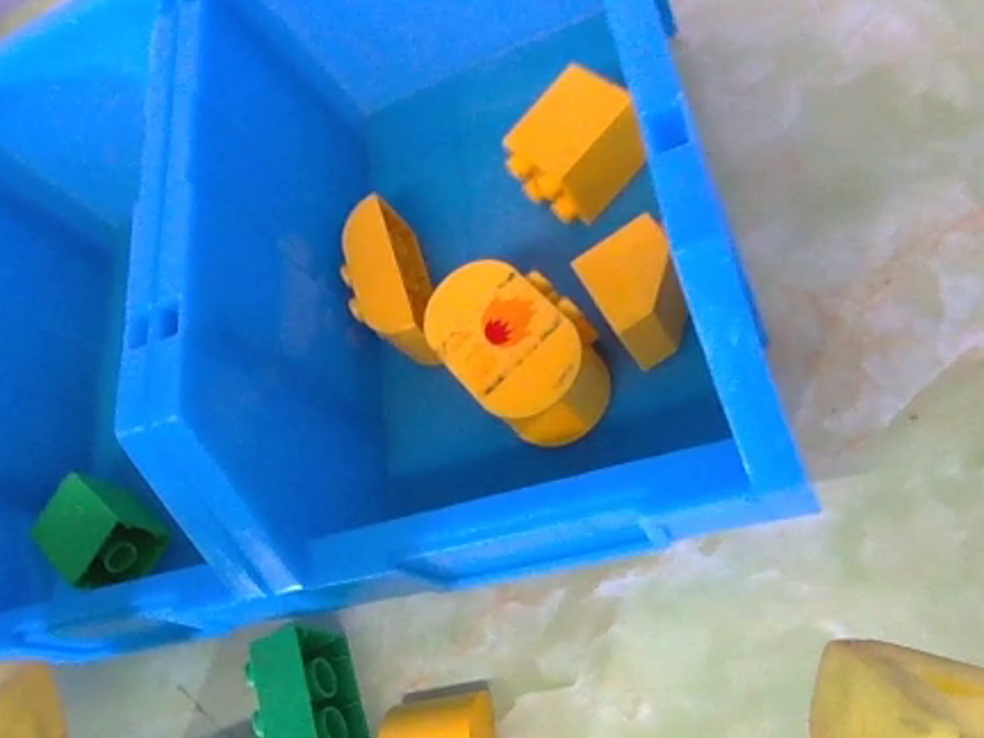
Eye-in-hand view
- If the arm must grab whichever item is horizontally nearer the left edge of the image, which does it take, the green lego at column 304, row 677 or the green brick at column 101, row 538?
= the green brick
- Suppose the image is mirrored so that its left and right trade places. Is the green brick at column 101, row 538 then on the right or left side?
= right
